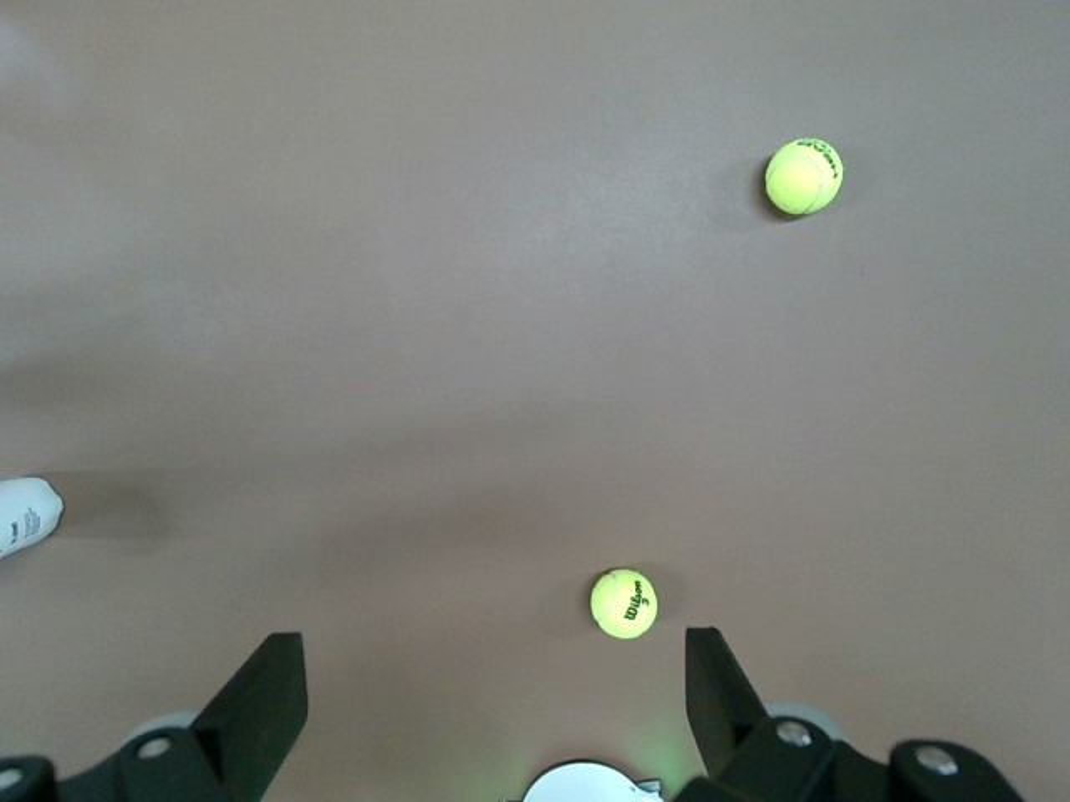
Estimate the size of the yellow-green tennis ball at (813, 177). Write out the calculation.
Actual size ≈ 6.4 cm
Edge pixels: (766, 177), (841, 177)
Size in pixels = 841 - 766 = 75 px
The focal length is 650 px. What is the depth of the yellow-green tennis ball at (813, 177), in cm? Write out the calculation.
Depth = focal length * actual size / size in pixels = 650 * 6.4 / 75 = 55.5 cm
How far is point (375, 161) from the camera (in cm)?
62.9
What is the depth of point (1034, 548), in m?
0.680
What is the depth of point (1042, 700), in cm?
70.8
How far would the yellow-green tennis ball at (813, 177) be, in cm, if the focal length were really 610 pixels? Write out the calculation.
Depth = focal length * actual size / size in pixels = 610 * 6.4 / 75 = 52.1 cm
